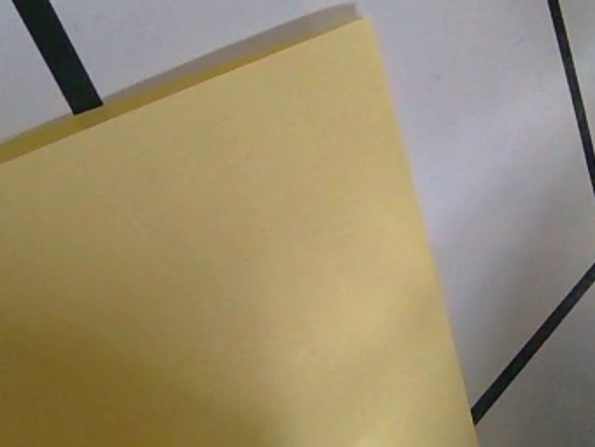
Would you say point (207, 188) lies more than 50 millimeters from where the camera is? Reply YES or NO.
YES
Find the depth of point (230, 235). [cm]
9.2 centimeters
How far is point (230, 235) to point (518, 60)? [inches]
3.0 inches
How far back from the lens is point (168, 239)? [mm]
86 millimeters
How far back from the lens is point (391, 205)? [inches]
4.4 inches
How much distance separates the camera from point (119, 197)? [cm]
8.2 centimeters
